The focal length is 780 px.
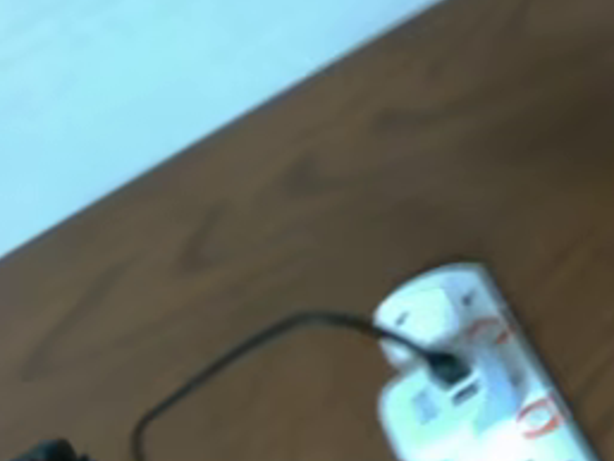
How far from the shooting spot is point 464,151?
1.628 ft

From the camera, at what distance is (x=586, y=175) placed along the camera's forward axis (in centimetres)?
45.0

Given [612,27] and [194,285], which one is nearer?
[612,27]

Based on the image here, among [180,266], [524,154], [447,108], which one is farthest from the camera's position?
[180,266]

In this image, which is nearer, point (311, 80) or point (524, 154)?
point (524, 154)

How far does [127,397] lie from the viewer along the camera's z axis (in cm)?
53.7

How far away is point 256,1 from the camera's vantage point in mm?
523

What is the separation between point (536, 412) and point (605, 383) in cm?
4.5

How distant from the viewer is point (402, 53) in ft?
1.810

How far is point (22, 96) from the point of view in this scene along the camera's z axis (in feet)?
1.735

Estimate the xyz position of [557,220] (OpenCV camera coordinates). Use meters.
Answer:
(0.150, -0.006, 0.447)

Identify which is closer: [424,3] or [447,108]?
[447,108]

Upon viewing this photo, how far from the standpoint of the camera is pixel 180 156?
60.5 cm

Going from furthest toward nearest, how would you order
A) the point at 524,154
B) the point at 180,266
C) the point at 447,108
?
the point at 180,266
the point at 447,108
the point at 524,154

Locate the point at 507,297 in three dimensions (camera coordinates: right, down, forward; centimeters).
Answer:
(11.8, 3.9, 44.2)

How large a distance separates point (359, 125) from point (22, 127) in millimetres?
221

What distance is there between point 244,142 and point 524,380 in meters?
0.282

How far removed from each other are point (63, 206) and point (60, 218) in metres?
0.014

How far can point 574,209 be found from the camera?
1.460 ft

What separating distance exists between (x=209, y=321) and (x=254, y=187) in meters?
0.098

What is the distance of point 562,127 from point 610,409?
0.178m

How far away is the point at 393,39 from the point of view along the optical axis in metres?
0.561

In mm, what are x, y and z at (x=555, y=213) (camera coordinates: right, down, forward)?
(149, -10, 449)
